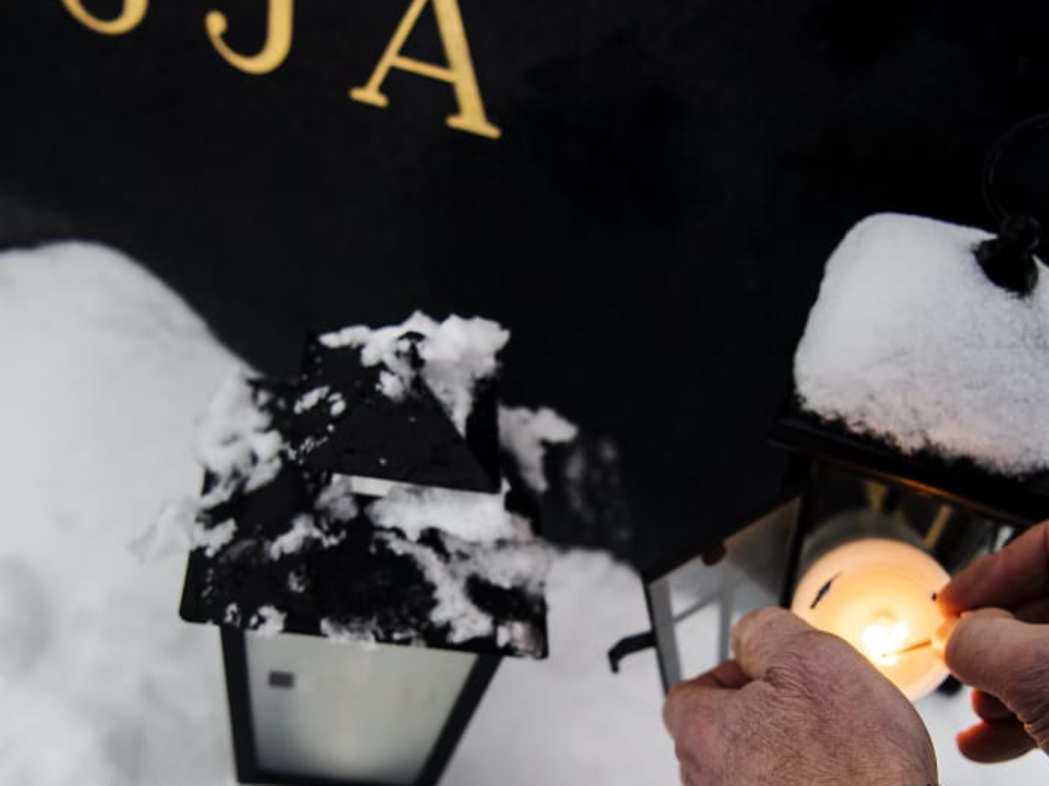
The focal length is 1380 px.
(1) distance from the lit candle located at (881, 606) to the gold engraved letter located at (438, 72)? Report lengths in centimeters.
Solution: approx 32.5 centimeters
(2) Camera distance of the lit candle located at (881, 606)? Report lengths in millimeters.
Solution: Roughly 518 millimeters.
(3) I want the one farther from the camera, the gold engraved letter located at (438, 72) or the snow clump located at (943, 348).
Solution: The gold engraved letter, I'd say.
